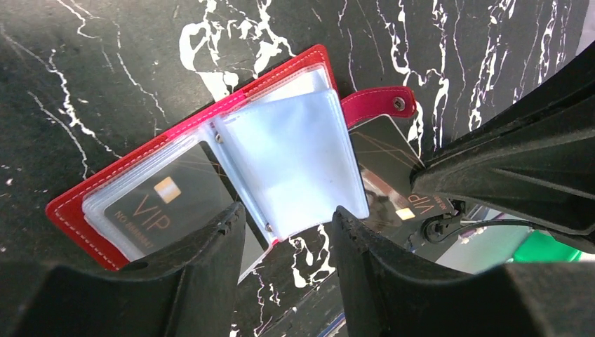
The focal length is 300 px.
Of the two, the spot at pixel <351, 150> and the spot at pixel <256, 222>, the farther is the spot at pixel <256, 222>.
Of the two, the spot at pixel <25, 27> and the spot at pixel <138, 262>, the farther is the spot at pixel <25, 27>.
Of the two, the spot at pixel <542, 41> and the spot at pixel <36, 115>, the farther is the spot at pixel <542, 41>.
Looking through the camera, the spot at pixel <227, 161> is about 15.7 centimetres away.
